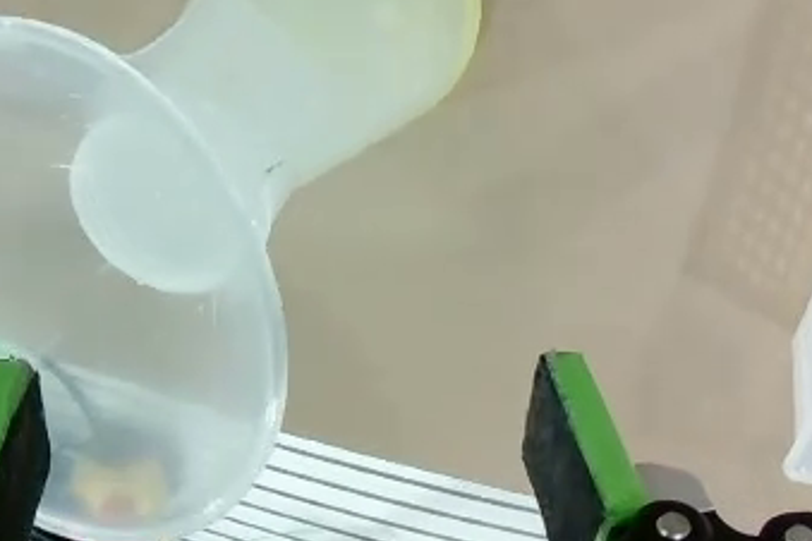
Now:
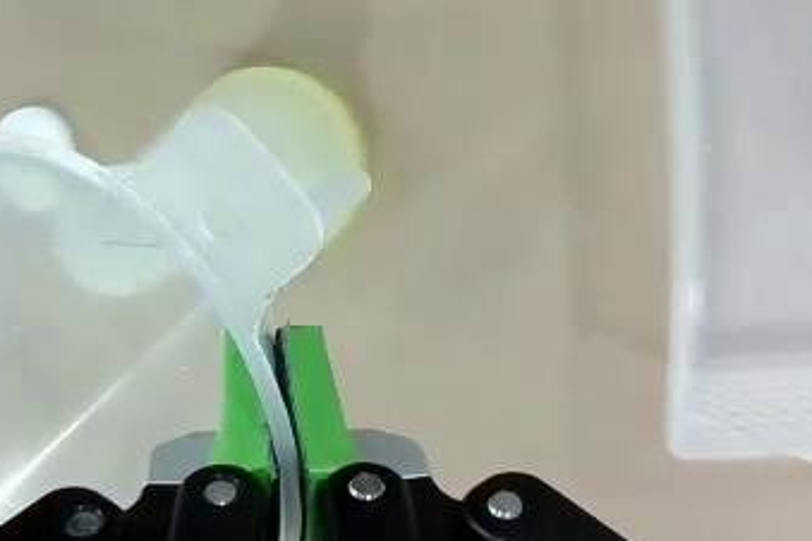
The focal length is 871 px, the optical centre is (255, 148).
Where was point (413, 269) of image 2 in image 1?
[499, 161]
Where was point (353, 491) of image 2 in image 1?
on the gripper
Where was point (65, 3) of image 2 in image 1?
out of view
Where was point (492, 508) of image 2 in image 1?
on the gripper
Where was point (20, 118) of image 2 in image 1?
out of view
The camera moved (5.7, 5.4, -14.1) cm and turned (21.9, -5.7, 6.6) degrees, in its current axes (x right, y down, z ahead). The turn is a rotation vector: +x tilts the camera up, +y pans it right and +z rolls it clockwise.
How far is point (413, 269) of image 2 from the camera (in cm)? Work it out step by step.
In image 1: (499, 161)
Lens distortion: small
Without the rotation = (499, 161) rotated by (-21.9, 5.7, -6.6) degrees = (640, 481)
Parallax in x = 640 - 413 = 227 px
Pixels from centre = 640 - 255 = 385 px
Depth = (focal length × move right - pixels from centre × move ahead) / parallax = (871 × 5.7 - 385 × (-14.1)) / 227 = (4964.7 - (-5428.5)) / 227 = 10393.2 / 227 = 45.8 cm
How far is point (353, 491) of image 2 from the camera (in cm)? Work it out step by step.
In image 1: it moves with the camera, so can't triangulate
Depth ≈ 10.3 cm
